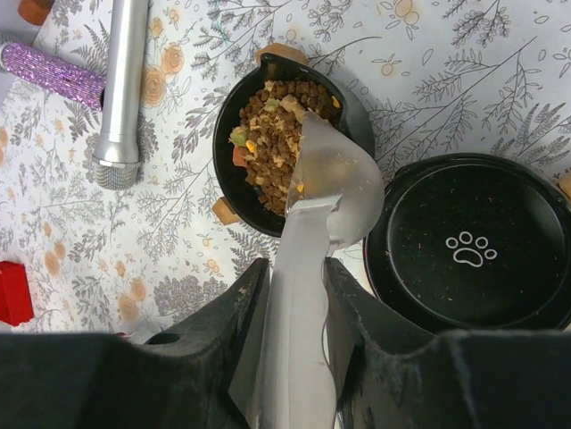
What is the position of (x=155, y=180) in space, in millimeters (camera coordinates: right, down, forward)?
(-147, -39, 443)

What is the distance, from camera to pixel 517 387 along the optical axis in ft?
0.098

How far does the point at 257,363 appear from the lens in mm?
105

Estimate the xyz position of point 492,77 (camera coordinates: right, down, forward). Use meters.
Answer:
(0.136, -0.090, 0.249)

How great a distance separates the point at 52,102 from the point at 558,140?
1.878ft

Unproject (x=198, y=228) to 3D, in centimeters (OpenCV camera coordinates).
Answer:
(-9.3, 1.5, 42.0)

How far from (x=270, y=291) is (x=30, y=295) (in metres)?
0.690

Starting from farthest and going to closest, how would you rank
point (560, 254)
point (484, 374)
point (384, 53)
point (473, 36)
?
1. point (384, 53)
2. point (473, 36)
3. point (560, 254)
4. point (484, 374)

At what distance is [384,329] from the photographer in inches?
3.14

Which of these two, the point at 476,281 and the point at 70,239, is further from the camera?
the point at 70,239

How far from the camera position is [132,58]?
39.9 cm

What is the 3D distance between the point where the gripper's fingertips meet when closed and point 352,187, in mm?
58

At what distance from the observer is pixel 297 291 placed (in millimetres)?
135

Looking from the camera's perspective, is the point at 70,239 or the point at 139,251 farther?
the point at 70,239

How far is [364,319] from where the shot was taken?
0.086 m

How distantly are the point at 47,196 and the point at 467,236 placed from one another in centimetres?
57.3

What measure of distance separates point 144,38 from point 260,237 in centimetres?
23.8

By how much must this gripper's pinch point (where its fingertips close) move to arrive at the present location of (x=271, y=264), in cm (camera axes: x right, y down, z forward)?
(-1.8, 2.8, 22.5)

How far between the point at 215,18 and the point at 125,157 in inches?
6.80

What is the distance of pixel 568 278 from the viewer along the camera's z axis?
21.9 cm

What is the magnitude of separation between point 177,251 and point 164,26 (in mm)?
237

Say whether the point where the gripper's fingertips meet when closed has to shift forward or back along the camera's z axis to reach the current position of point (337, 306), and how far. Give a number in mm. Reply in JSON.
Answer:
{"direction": "back", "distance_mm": 50}

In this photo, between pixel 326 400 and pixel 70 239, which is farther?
pixel 70 239

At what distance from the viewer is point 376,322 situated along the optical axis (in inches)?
3.31

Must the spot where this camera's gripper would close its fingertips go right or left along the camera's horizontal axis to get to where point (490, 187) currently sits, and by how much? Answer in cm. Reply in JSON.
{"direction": "right", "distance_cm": 12.5}

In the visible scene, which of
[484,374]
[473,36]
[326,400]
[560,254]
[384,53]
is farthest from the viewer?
[384,53]

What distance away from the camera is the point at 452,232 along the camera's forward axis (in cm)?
25.6
